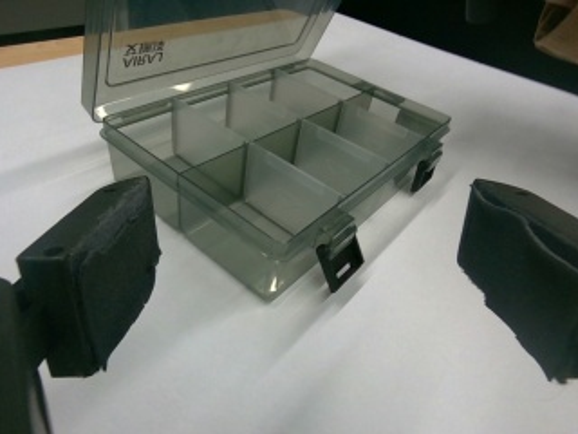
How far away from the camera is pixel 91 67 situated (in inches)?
7.50

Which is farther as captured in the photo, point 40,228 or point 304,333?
point 40,228

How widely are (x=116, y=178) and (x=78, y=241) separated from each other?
17.7 cm

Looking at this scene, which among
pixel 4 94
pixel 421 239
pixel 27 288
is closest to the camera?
pixel 27 288

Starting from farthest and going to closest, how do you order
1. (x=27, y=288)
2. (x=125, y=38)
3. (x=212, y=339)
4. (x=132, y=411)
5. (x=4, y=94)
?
(x=4, y=94) → (x=125, y=38) → (x=212, y=339) → (x=132, y=411) → (x=27, y=288)

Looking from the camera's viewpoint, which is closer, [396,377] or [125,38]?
[396,377]

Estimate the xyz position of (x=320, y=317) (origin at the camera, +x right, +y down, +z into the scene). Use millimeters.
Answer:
(15, 47, 185)

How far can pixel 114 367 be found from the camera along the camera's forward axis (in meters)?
0.150

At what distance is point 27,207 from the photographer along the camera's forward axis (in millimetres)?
207

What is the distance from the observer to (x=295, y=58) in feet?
1.059

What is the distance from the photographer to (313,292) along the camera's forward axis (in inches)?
7.70

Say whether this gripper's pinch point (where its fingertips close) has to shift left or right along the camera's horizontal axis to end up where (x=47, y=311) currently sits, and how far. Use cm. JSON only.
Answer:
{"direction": "left", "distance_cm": 4.5}

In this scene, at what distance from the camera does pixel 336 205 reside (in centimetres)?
17.9

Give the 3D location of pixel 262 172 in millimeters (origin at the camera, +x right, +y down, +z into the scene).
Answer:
(-14, -24, 214)

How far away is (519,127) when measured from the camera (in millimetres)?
406

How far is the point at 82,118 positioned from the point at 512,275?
29.3 cm

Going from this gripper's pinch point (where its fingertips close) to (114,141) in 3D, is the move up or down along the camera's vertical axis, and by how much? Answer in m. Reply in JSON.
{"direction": "up", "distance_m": 0.035}

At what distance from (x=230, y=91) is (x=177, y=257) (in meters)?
0.131

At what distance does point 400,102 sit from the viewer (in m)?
0.304

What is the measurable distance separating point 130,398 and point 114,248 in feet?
0.296

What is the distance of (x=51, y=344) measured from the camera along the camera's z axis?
0.230 feet

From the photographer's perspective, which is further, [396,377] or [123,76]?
[123,76]

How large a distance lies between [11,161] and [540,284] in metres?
0.272

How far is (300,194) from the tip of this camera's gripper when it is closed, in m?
0.097

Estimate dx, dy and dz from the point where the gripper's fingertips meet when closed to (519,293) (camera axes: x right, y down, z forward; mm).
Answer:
(45, 20, -26)

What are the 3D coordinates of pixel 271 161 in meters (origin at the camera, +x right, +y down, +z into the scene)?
(-0.009, -0.029, 0.207)

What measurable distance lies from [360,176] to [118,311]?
0.178 meters
